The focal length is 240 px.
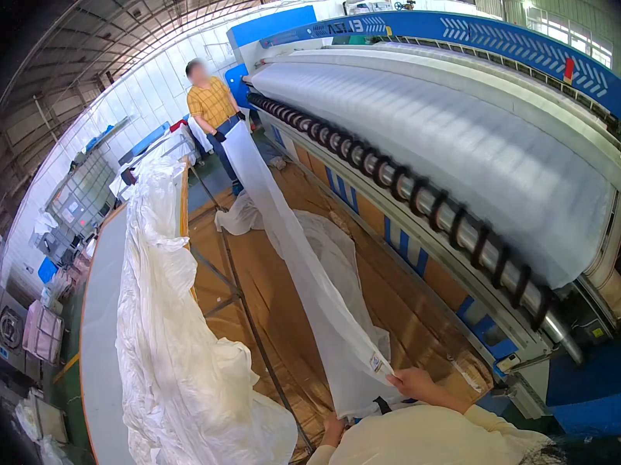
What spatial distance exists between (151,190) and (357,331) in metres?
1.585

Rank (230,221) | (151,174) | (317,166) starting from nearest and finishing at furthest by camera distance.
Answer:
(151,174) → (317,166) → (230,221)

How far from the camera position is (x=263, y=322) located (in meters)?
1.585

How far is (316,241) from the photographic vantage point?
193.5 cm

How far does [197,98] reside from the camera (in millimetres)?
1923

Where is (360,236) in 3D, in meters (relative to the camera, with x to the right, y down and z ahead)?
(0.386, 0.033, 1.837)

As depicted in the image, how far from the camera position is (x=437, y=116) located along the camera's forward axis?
613 millimetres

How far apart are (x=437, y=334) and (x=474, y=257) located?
88.9 cm

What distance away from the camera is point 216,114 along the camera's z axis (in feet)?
7.015

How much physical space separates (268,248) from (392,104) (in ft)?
5.448

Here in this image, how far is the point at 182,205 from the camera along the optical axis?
135.5cm

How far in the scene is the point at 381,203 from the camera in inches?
55.81

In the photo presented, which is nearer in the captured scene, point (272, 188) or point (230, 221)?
point (272, 188)

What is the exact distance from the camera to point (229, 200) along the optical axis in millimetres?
2667

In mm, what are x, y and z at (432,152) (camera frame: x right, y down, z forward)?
(356, -242, 611)

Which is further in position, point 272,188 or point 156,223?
point 272,188

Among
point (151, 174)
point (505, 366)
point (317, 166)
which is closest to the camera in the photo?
point (505, 366)

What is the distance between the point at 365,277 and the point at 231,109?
2148mm

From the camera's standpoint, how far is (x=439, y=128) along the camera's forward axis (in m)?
0.586

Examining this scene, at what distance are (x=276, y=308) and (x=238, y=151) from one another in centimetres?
164.6

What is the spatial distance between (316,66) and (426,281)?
64.33 inches

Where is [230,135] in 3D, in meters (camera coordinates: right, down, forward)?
(-0.867, -1.041, 2.315)

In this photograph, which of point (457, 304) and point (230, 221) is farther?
point (230, 221)
